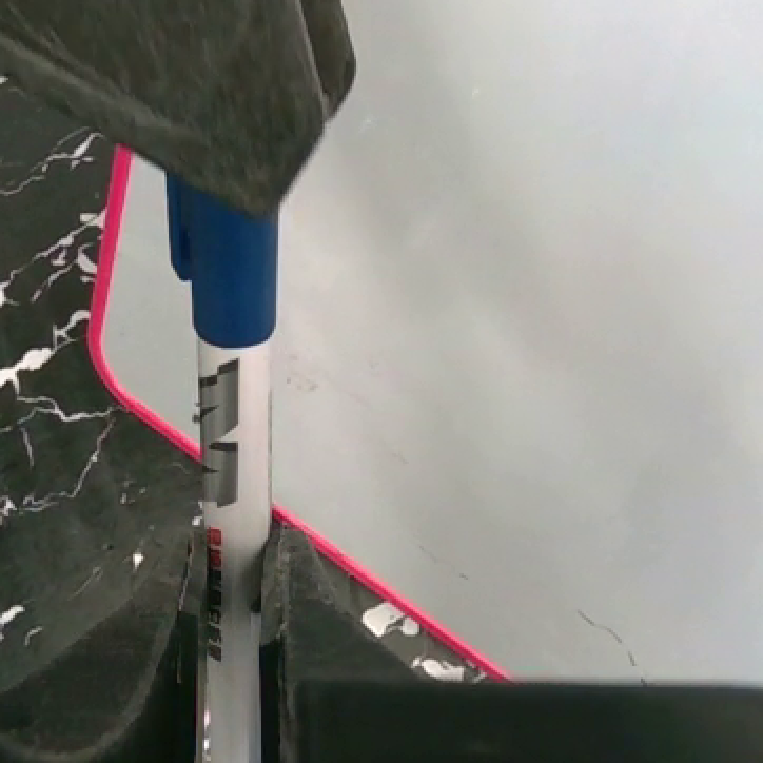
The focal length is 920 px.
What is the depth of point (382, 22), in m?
0.19
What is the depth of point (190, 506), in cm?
37.4
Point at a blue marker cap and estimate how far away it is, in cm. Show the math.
Pixel: (222, 241)
Endpoints: (171, 261), (277, 261)
Size in pixels = 277 - 171 = 106 px
Physical size ≈ 1.3 cm
Distance = focal length × physical size / size in pixels = 920 × 1.3 / 106 = 11.3 cm
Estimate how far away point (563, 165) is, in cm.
19.1
